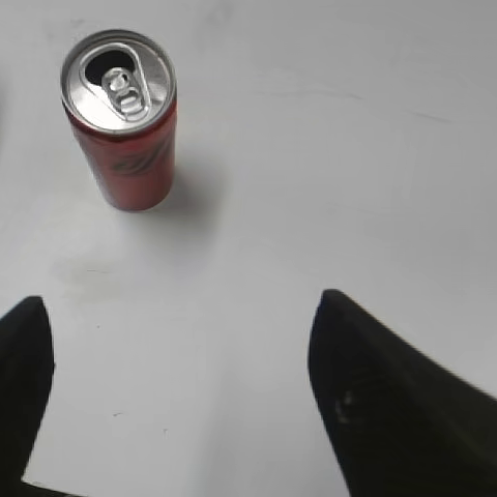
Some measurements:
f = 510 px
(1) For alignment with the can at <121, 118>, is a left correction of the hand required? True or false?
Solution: true
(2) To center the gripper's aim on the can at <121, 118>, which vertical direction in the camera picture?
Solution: up
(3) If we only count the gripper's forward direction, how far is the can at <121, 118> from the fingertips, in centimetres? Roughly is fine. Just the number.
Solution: 14
